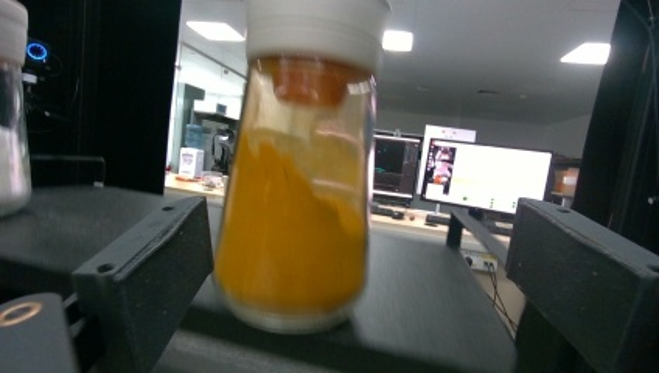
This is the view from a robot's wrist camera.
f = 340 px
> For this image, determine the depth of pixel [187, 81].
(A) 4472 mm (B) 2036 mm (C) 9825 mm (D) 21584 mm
(A) 4472 mm
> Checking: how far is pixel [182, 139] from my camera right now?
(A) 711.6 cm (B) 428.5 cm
(B) 428.5 cm
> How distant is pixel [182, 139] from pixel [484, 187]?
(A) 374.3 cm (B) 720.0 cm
(A) 374.3 cm
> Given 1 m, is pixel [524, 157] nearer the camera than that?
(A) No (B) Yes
(A) No
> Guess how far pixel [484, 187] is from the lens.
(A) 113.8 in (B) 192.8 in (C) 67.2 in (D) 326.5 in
(C) 67.2 in
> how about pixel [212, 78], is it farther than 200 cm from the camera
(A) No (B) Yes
(B) Yes
